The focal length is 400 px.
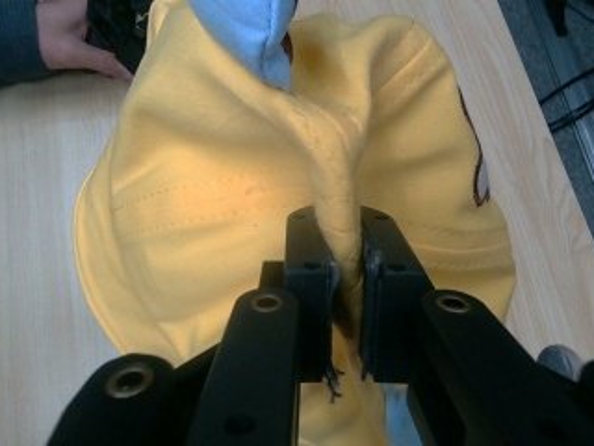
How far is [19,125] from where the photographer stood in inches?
15.99

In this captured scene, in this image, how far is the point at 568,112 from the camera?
3.825 ft

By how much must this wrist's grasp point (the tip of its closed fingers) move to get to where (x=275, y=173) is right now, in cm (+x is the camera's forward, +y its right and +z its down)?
(1.3, -1.5, -2.2)

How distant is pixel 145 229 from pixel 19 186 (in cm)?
33.4

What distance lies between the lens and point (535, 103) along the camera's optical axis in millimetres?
459

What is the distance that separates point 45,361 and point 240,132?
0.35 meters

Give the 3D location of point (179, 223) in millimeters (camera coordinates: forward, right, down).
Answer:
(134, -39, 0)

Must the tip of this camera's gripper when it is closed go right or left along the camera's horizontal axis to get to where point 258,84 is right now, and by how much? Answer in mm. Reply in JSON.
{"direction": "left", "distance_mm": 18}

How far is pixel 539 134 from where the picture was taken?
1.474ft

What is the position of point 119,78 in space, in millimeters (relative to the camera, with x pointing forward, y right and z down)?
(406, -179, -146)

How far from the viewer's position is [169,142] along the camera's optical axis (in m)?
0.14

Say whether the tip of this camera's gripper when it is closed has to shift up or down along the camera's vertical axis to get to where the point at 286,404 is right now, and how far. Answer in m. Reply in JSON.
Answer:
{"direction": "down", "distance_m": 0.017}

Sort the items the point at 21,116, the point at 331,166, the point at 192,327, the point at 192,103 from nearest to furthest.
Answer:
1. the point at 331,166
2. the point at 192,103
3. the point at 192,327
4. the point at 21,116

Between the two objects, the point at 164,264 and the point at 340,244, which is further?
the point at 164,264

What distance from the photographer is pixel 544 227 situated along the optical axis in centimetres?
42.2

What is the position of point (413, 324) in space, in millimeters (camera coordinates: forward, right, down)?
(78, 22, 19)

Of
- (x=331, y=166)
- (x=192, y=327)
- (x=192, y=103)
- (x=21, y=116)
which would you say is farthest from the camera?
(x=21, y=116)

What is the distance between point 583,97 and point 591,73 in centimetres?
9.0

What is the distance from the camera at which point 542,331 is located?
15.51 inches

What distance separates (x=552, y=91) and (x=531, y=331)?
106.6cm

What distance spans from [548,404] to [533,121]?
1.593 feet

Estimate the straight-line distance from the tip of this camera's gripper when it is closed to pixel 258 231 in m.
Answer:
0.03

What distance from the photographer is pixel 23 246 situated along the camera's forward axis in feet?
1.24

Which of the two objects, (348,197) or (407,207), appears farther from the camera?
(407,207)

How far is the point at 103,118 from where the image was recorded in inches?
16.27

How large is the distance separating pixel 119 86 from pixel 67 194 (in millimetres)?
125

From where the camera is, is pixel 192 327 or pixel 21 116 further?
pixel 21 116
